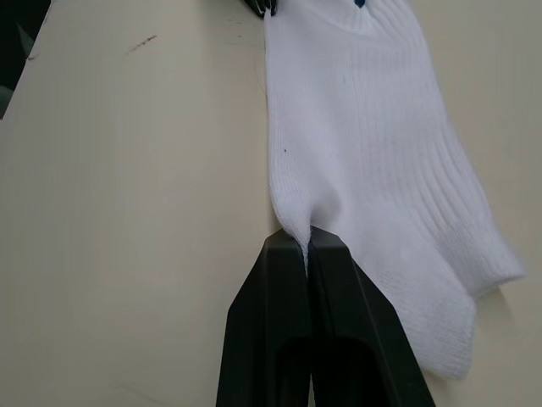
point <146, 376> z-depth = 3.5 inches.
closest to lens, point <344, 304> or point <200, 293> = Point <344, 304>.
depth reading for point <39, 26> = 5.2 inches.
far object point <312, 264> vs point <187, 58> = Point <187, 58>.
